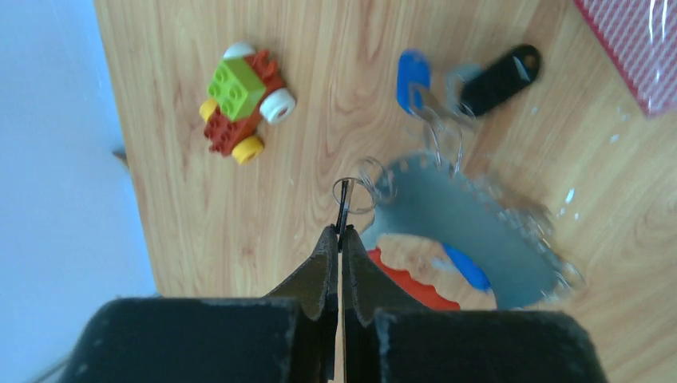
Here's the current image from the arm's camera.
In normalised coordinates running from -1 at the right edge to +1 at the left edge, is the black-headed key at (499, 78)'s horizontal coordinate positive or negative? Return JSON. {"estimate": "negative"}
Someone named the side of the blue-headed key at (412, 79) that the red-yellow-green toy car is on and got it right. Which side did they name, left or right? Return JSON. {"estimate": "left"}
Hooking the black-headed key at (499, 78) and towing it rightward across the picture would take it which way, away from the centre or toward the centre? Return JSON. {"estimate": "away from the centre"}
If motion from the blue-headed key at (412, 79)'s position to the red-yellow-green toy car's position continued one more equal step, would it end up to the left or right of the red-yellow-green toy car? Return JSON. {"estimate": "left"}
